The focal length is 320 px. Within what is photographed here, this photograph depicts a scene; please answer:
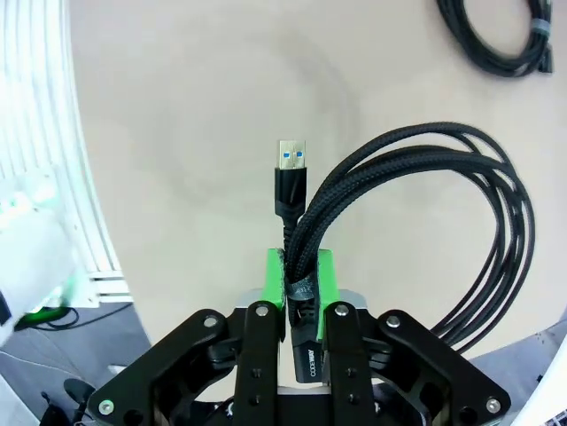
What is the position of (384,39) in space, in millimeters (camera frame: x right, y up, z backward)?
(77, 141, -212)

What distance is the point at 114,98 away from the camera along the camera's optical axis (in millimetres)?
220

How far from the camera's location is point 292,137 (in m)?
0.241

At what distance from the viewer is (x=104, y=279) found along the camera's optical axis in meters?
0.454

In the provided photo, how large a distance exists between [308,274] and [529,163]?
274mm

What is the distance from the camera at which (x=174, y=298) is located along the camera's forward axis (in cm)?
29.6

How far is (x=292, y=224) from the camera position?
14.3 cm

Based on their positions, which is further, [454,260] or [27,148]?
[27,148]

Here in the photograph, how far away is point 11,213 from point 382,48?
1.666 feet

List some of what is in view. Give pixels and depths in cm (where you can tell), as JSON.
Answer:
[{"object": "USB plug", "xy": [291, 163], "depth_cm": 13.4}, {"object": "coiled black cable", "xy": [425, 196]}]

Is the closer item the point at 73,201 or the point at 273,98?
the point at 273,98

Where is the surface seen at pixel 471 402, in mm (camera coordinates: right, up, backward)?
(51, -49, -66)

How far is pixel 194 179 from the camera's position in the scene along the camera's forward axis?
0.823 ft

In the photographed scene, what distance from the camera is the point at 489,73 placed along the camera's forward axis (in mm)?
221

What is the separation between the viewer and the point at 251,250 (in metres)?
0.278

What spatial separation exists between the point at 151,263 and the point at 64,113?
268 millimetres

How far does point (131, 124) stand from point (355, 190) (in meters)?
0.193

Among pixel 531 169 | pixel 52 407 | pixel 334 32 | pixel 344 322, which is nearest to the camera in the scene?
pixel 344 322
